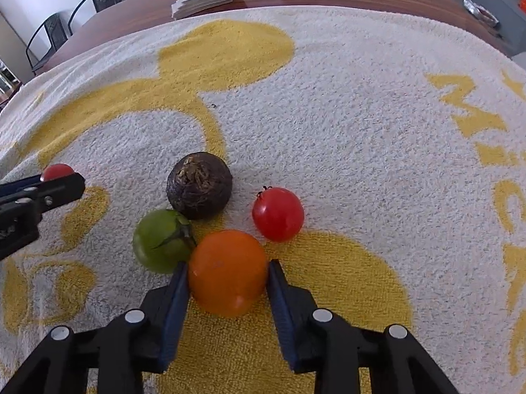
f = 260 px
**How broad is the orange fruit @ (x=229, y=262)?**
3.5 cm

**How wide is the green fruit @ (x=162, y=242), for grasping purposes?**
3.3 cm

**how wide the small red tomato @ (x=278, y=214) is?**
2.5 cm

